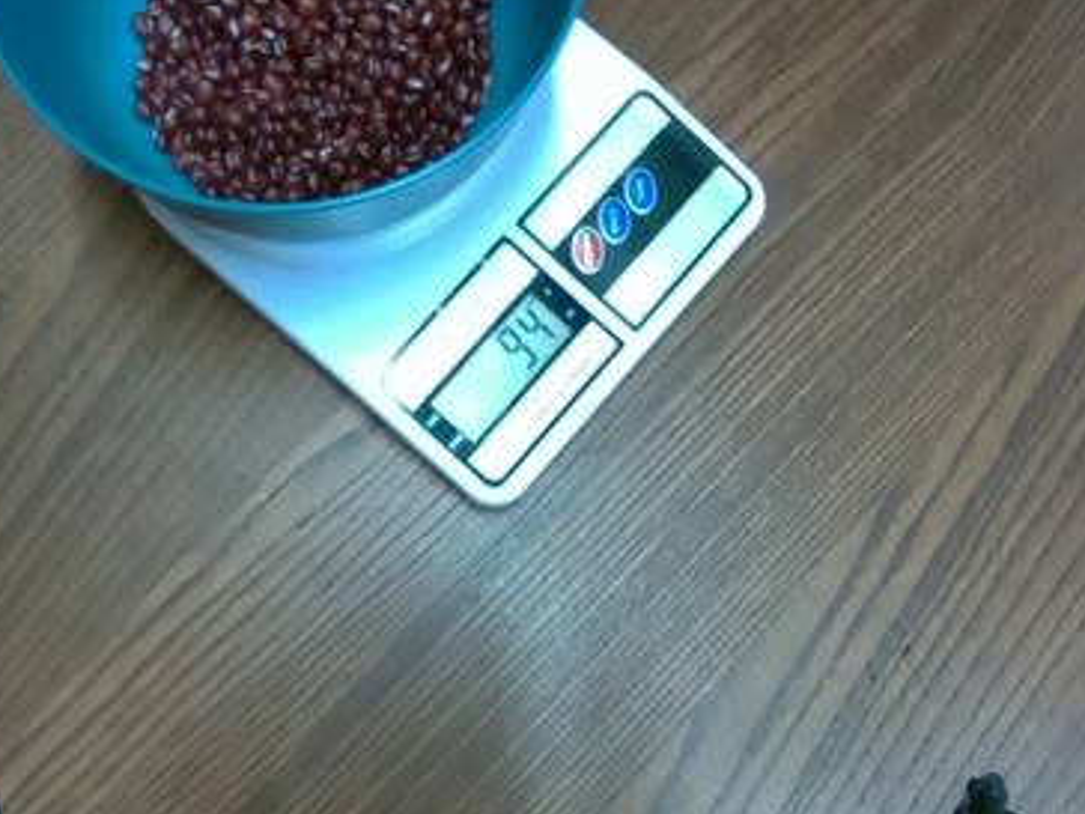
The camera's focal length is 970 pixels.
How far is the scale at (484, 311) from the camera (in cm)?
34.1
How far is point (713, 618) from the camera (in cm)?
33.7
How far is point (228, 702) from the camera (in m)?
0.329
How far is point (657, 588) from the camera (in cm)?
33.8
